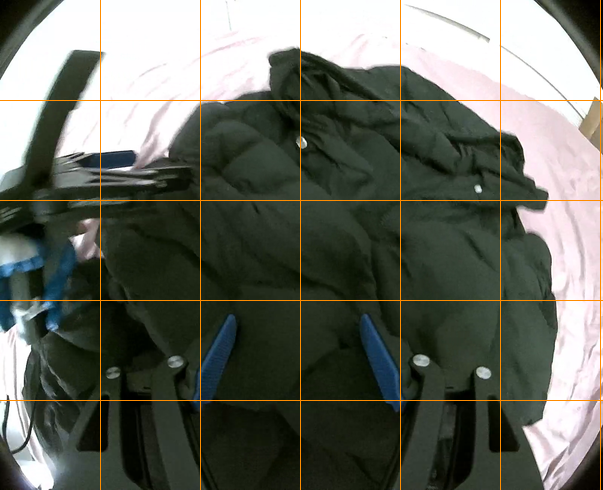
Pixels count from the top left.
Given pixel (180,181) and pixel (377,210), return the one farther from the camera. Pixel (377,210).
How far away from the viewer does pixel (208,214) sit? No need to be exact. 16 cm.
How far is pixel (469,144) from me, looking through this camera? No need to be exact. 25 cm.
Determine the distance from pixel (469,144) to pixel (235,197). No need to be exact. 34 cm.
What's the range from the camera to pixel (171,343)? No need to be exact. 12 cm.
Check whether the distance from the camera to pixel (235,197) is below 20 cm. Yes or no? Yes.
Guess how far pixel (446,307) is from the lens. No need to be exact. 13 cm.
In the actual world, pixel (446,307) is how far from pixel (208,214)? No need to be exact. 18 cm.
